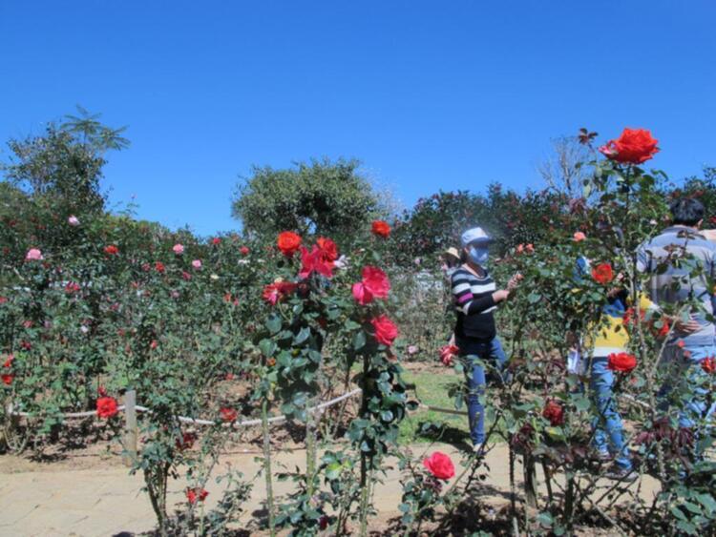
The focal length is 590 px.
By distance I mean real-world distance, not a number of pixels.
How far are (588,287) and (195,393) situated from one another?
2109 millimetres

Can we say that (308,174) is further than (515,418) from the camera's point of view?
Yes

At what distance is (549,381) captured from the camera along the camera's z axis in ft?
6.84

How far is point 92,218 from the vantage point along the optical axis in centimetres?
620

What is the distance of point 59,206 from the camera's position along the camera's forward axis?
7445 millimetres

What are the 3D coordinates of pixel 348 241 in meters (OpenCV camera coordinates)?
(-0.14, -0.40, 8.76)

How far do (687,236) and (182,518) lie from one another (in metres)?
2.39

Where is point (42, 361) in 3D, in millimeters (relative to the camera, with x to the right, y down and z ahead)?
(-2408, 707, 4480)

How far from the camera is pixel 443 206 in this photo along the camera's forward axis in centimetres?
1125

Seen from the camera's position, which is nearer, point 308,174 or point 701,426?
point 701,426

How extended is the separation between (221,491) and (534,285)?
83.7 inches

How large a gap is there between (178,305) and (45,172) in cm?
1744

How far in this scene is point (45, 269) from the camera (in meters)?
4.64

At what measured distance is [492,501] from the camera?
112 inches

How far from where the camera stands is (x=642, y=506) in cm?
210

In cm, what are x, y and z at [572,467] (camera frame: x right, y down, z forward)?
(70, 65, 191)

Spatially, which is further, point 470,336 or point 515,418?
point 470,336

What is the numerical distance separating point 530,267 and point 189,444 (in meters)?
1.62

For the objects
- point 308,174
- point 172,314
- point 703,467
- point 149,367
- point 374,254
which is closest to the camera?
point 703,467

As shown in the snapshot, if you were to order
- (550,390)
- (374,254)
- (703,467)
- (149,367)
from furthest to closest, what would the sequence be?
(149,367) > (374,254) > (550,390) > (703,467)

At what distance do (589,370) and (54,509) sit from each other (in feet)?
9.08

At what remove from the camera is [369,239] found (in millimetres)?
6820

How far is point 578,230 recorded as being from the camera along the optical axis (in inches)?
92.7
